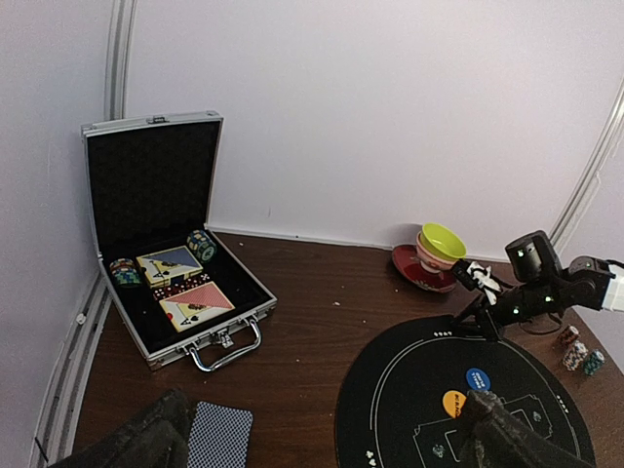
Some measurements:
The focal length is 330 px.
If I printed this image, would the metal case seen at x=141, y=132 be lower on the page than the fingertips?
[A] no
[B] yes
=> [A] no
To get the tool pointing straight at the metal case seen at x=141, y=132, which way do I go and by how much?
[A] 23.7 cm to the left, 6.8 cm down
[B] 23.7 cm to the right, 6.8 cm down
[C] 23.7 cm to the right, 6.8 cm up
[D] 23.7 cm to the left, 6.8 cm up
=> [D] 23.7 cm to the left, 6.8 cm up
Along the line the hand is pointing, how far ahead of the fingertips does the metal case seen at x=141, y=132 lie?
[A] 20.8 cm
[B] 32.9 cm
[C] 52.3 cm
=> [B] 32.9 cm
